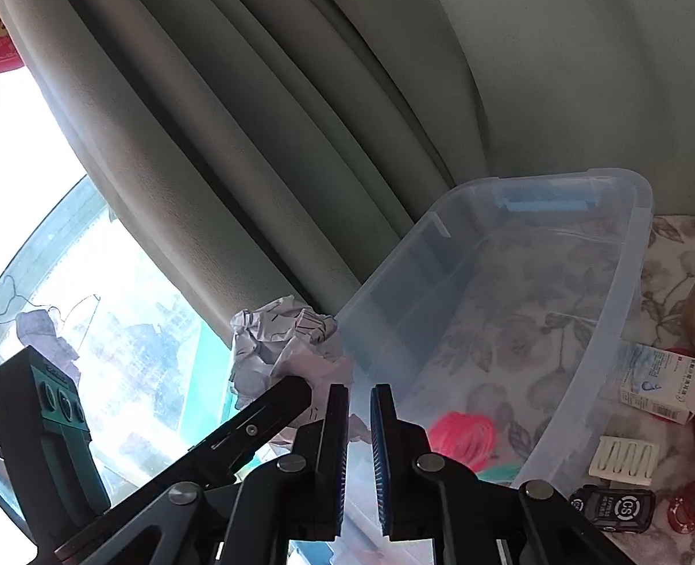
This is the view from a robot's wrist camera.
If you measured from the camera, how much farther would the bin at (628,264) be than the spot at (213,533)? 85 mm farther.
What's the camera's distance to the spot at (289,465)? About 75 mm from the camera.
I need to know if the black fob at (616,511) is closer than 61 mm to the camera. no
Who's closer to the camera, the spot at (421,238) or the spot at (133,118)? I'd say the spot at (133,118).
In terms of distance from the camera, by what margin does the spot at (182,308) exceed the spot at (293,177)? Around 945 mm, I think.
